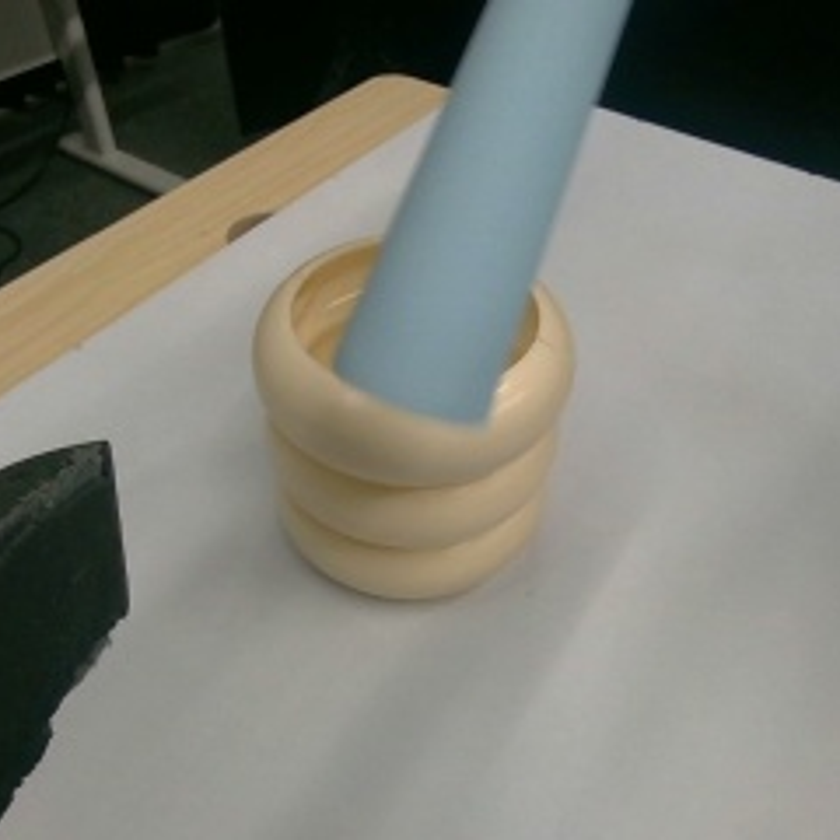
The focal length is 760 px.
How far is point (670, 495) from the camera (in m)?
0.319
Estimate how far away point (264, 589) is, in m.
0.280
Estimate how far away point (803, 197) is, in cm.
48.5
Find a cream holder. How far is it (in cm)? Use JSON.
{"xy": [414, 491], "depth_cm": 23.2}
